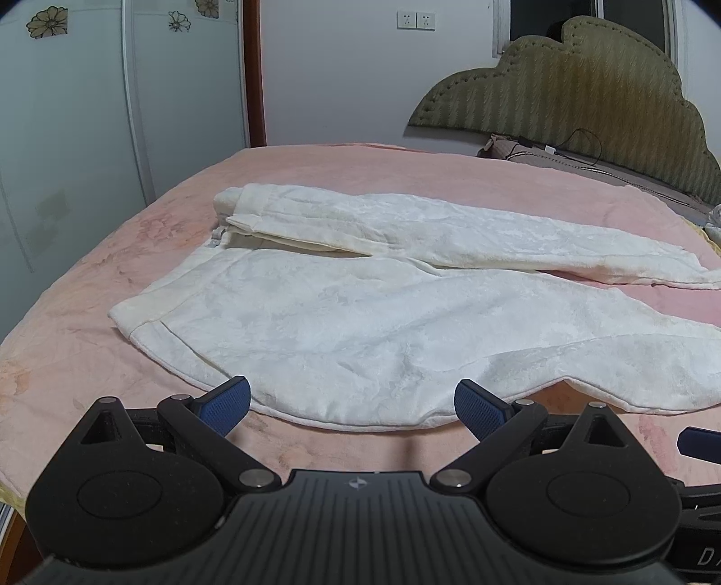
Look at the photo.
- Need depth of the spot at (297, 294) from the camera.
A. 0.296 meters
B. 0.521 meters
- A. 0.296 meters
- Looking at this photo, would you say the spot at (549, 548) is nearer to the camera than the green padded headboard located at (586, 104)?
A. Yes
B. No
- A. Yes
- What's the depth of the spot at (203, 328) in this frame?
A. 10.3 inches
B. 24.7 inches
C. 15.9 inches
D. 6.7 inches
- A. 10.3 inches
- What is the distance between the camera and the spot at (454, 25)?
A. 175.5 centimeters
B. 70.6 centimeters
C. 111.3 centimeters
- C. 111.3 centimeters
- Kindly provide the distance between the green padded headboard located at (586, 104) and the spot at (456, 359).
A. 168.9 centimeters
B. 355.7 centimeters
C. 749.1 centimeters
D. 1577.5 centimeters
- A. 168.9 centimeters
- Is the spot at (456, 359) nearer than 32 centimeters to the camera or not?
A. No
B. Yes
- B. Yes
